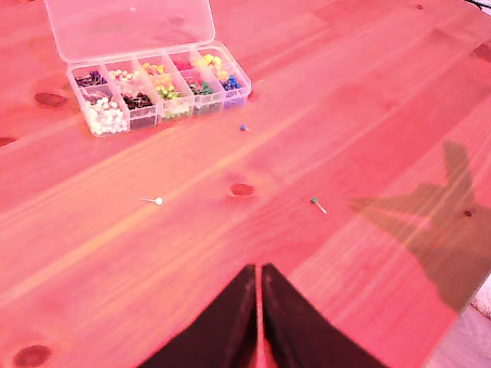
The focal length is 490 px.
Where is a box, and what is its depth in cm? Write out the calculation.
Pixel: (132, 26)
Edges: (63, 58), (214, 24)
Apparent size = sqrt((214 - 63)**2 + (58 - 24)**2) = 155 px
Real size ~ 12.6 cm
Distance from the camera = focal length * real size / apparent size = 490 * 12.6 / 155 = 39.8 cm
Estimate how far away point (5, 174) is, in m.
0.301
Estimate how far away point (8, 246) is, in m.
0.271
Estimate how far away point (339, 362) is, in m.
0.082
